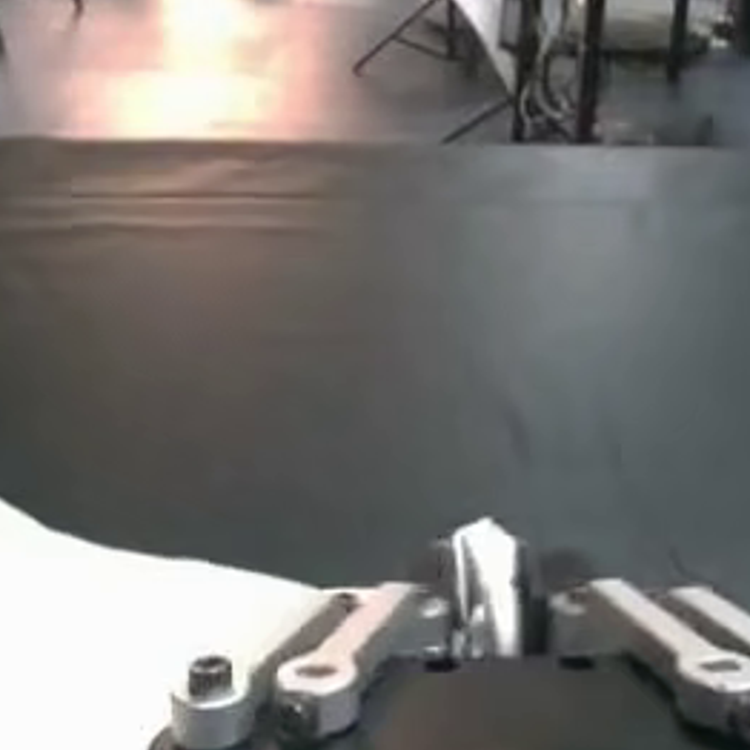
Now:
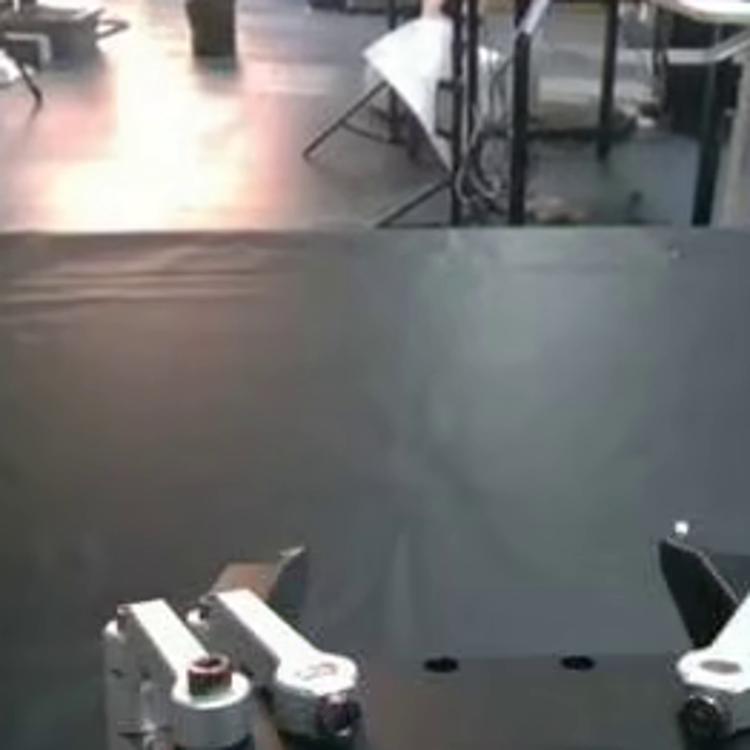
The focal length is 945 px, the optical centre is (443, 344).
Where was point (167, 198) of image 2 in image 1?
[210, 112]
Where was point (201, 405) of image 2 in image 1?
[255, 386]
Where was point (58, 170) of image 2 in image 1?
[98, 80]
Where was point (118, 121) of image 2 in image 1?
[162, 30]
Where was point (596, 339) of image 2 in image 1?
out of view
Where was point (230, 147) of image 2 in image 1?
[276, 60]
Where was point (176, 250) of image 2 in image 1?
[220, 163]
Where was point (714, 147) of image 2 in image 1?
out of view
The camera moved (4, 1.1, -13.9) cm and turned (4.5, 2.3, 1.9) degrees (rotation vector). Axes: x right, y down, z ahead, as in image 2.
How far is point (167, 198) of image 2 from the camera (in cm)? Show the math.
Same point in image 1: (210, 112)
Lens distortion: small
Without the rotation = (210, 112) rotated by (-4.5, -2.3, -1.9) degrees = (167, 196)
Parallax in y = 196 - 198 = -2 px, too small to triangulate
Depth ≈ 304.4 cm
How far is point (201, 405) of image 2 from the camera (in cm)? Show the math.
Same point in image 1: (255, 386)
Lens distortion: small
Without the rotation = (255, 386) rotated by (-4.5, -2.3, -1.9) degrees = (217, 468)
Parallax in y = 468 - 405 = 63 px
Pixels from centre = 468 - 344 = 124 px
Depth = (focal length * move down - pixels from centre * move ahead) / parallax = (945 * 1.1 - 124 * (-13.9)) / 63 = (1039.5 - (-1723.6)) / 63 = 2763.1 / 63 = 43.9 cm
